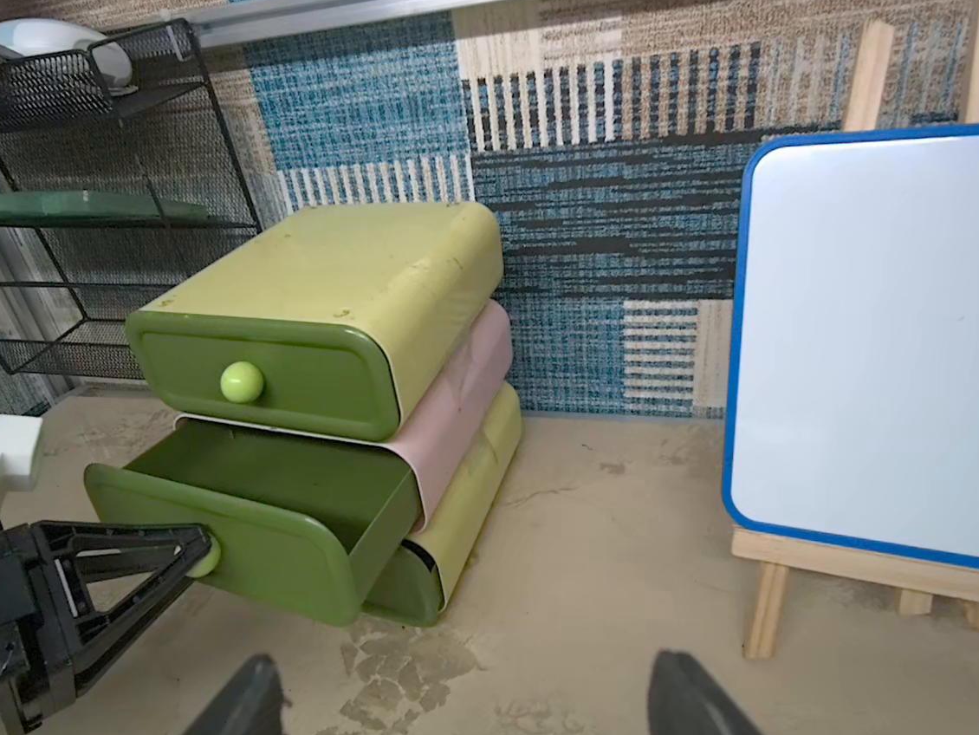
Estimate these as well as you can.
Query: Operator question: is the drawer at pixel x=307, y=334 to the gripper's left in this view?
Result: yes
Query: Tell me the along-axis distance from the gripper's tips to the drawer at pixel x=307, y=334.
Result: The drawer at pixel x=307, y=334 lies ahead of the gripper tips, along the gripper axis, by 23.7cm.
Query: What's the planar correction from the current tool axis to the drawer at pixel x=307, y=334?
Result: To center the drawer at pixel x=307, y=334 on the tool axis, the gripper moves 9.3cm left and 4.8cm down.
